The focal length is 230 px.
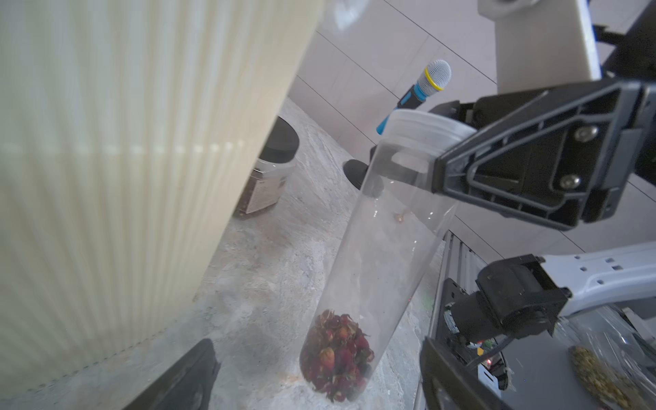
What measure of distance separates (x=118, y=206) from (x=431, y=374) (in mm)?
131

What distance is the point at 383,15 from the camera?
553 millimetres

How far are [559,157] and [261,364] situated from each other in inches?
10.35

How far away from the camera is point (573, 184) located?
120mm

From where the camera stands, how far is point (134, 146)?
75 mm

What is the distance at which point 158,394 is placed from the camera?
64mm

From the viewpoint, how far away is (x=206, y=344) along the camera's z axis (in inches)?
3.47

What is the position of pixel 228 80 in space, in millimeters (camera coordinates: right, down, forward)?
(-30, -43, 77)

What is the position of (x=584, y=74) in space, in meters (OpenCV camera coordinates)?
(0.131, -0.065, 0.113)

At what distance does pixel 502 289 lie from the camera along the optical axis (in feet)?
1.04

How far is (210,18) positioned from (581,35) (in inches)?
6.74

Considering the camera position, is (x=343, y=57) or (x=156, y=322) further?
(x=343, y=57)

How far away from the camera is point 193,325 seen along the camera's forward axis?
0.697 feet

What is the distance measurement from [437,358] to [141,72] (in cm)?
12.2

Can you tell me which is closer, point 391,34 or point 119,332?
point 119,332

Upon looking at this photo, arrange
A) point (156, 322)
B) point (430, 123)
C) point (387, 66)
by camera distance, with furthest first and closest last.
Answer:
point (387, 66), point (156, 322), point (430, 123)

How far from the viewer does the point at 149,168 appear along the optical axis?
3.32 inches

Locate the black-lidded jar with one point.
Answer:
(282, 142)
